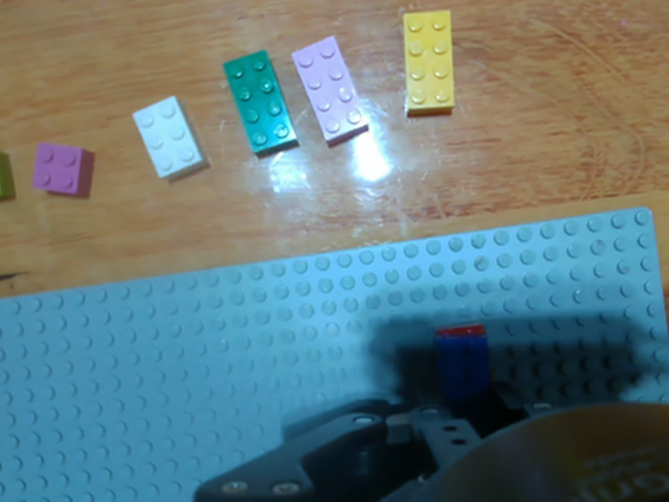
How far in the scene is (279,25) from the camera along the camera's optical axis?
228 millimetres

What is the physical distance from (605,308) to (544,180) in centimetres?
5.0

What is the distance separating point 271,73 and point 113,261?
89 millimetres

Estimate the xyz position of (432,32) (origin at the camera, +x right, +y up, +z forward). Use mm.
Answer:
(34, 75, 216)

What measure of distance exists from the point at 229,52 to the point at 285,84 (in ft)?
0.076

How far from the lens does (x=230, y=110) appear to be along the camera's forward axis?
230 millimetres

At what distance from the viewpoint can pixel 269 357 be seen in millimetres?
225

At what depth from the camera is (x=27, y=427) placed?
9.11 inches

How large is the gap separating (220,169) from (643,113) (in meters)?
0.151

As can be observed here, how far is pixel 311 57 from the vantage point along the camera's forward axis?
0.713 feet

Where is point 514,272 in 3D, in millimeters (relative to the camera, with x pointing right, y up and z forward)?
(63, -8, 219)

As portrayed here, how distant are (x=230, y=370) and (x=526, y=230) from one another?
11.6 cm

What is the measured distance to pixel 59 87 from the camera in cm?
23.4

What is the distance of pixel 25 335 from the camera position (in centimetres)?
23.1

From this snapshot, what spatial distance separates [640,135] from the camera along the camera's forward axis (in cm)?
22.0

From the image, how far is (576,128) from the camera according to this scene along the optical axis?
22.1cm

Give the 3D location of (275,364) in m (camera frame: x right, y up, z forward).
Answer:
(-0.021, -0.040, 0.225)

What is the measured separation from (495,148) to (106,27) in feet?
0.482
